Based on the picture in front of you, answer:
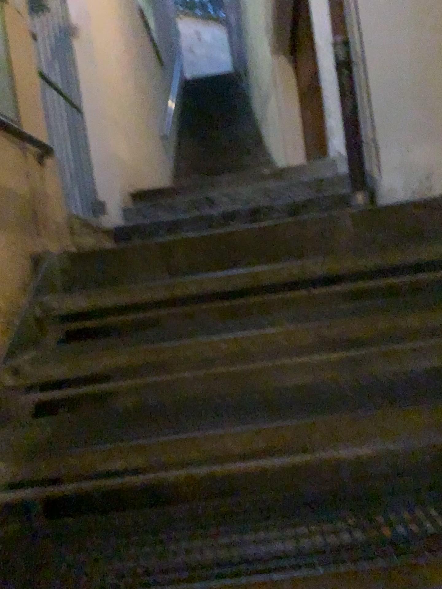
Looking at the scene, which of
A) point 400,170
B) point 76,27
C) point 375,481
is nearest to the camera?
point 375,481

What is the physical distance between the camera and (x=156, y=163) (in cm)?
477

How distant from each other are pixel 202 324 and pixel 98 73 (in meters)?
2.83

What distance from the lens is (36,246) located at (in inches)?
79.4

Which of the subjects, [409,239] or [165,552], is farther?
[409,239]

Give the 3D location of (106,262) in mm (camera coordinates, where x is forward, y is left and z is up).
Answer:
(2111, 490, 111)

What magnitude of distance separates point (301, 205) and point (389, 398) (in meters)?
2.08

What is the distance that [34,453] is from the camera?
4.14 ft

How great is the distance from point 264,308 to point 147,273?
0.53m

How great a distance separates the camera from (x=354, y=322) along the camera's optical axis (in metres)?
1.50

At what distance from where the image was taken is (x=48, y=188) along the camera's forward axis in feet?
7.08

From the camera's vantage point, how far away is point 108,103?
12.9 feet

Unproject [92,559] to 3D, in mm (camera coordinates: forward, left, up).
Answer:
(1040, 271, -574)

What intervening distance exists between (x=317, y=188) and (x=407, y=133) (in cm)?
103

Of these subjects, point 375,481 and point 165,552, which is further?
point 375,481

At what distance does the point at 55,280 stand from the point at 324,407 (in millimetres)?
1173

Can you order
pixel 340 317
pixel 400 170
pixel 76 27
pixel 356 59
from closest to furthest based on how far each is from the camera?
1. pixel 340 317
2. pixel 400 170
3. pixel 356 59
4. pixel 76 27

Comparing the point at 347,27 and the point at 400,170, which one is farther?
the point at 347,27

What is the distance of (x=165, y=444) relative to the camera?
116 cm

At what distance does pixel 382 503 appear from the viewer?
1.12 m

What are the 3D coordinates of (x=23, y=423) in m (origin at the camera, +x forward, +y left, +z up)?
(1.39, 0.56, -0.38)

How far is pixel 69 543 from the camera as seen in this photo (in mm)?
1149

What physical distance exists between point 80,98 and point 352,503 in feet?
10.7
